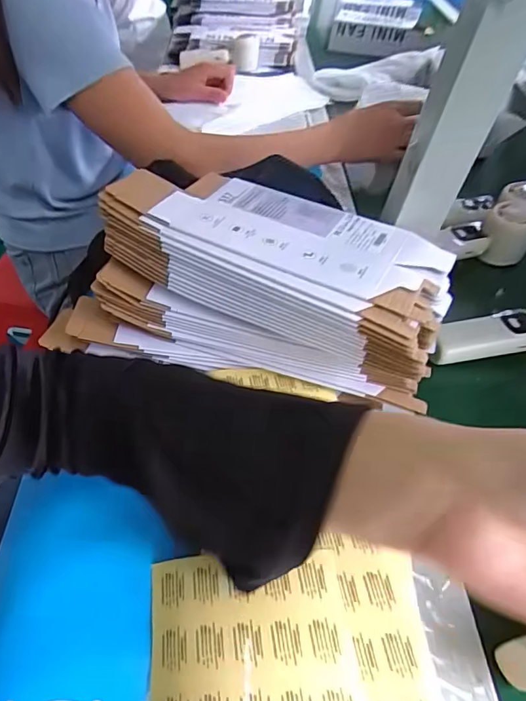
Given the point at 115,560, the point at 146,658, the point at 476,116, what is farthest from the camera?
the point at 476,116

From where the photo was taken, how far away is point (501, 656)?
0.29 metres

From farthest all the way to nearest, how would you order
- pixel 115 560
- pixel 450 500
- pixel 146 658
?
pixel 115 560 > pixel 146 658 > pixel 450 500

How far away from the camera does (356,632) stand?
26.2 centimetres

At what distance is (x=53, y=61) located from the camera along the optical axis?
1.916ft

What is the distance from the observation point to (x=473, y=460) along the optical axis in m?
0.17

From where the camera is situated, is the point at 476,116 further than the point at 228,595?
Yes

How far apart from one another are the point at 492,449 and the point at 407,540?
45mm

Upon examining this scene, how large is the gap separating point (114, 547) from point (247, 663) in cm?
11.6

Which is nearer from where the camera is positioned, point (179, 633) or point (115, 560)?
point (179, 633)

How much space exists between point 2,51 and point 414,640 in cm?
76.9

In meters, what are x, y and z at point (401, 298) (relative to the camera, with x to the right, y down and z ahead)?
(0.093, -0.031, 0.368)

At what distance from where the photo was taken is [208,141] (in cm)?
66.7

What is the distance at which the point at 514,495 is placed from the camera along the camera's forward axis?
0.17 metres

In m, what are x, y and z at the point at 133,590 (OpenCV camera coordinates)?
(-0.088, 0.165, 0.270)

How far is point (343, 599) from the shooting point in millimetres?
275

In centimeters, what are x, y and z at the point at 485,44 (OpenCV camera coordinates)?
(13.7, -19.5, 38.0)

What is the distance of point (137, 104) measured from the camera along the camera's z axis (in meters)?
0.62

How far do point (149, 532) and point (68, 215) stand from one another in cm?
65.2

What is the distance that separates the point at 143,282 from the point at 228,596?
0.882 feet

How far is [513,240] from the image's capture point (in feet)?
2.11

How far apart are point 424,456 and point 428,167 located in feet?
1.04

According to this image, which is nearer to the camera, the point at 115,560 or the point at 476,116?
the point at 115,560
